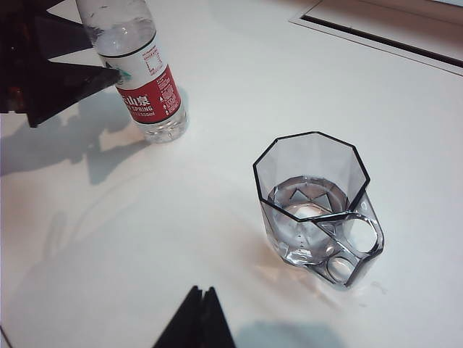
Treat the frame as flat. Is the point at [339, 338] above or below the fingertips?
In the frame, the point at [339, 338] is below the fingertips.
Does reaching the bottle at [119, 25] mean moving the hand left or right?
Looks like left.
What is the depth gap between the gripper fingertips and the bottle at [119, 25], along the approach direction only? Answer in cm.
I'd say 24.3 cm.
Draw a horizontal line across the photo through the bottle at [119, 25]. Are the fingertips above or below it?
The fingertips appear below the bottle at [119, 25] in the photo.
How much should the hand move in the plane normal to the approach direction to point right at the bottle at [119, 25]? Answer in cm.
Shift 9.5 cm to the left and 4.1 cm up.
